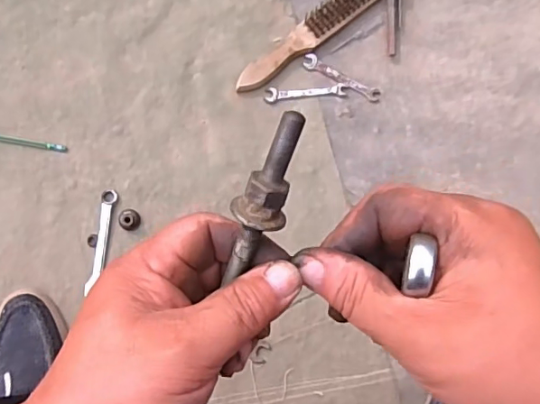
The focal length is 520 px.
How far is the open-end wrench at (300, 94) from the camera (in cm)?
74.8
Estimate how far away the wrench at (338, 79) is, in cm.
75.5
